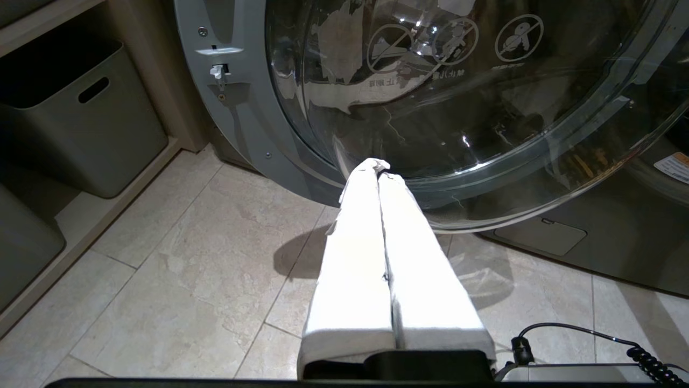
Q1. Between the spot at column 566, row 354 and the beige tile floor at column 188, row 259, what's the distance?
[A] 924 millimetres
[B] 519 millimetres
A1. A

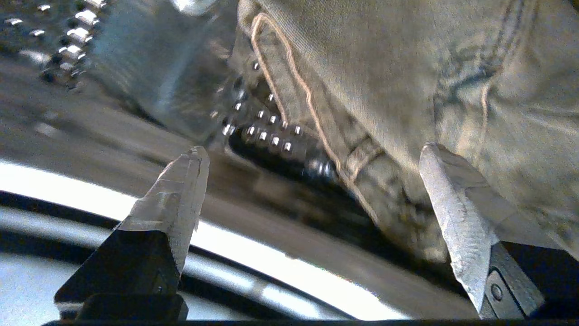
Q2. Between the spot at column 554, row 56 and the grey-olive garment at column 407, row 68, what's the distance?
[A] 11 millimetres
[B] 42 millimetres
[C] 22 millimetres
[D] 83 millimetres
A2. D

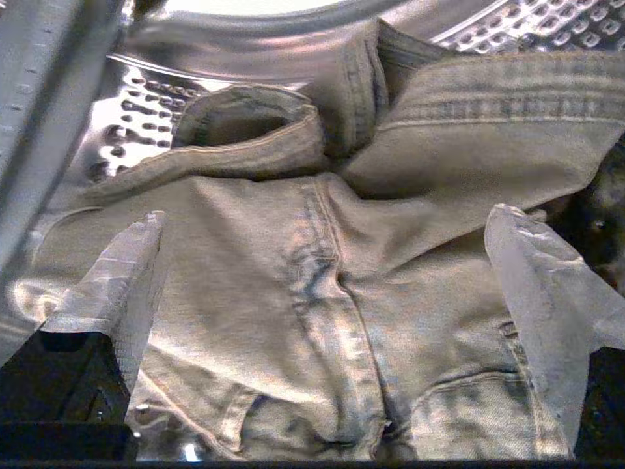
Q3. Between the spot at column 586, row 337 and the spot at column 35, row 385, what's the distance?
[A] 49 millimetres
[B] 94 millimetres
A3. B

